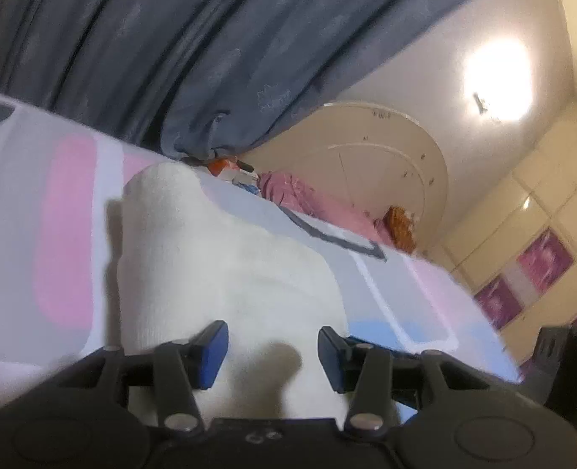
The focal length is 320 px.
**Say the depth of the point at (483, 70). Report lengths in meters.**
1.402 metres

**What's the camera depth reading for the point at (236, 3), in meters?**
0.826 metres

**Please report the distance between the lens and the point at (252, 13). Report lengths in meters.**
0.850 metres

**Say how much deeper the point at (426, 40) sits than the point at (285, 211). Report lengths in meters.**
0.795 metres

**How far is the point at (121, 276) from where the picture was taken, in meters?**
0.142 metres

**Find the depth of the point at (459, 276). Report lengths in meters.**
2.393 metres

